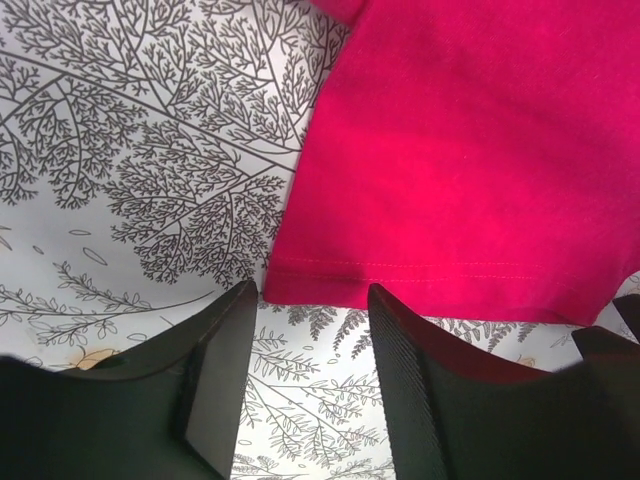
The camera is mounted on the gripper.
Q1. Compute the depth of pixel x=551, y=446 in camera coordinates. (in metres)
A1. I'd say 0.039 m.

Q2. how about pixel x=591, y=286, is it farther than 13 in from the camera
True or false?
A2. False.

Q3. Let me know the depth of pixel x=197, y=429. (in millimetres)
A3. The depth is 78 mm.

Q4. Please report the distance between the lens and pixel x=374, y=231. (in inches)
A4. About 5.9 in.

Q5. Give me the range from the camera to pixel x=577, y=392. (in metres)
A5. It's about 0.035 m away.

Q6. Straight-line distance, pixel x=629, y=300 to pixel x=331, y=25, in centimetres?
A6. Just about 21.3 cm.

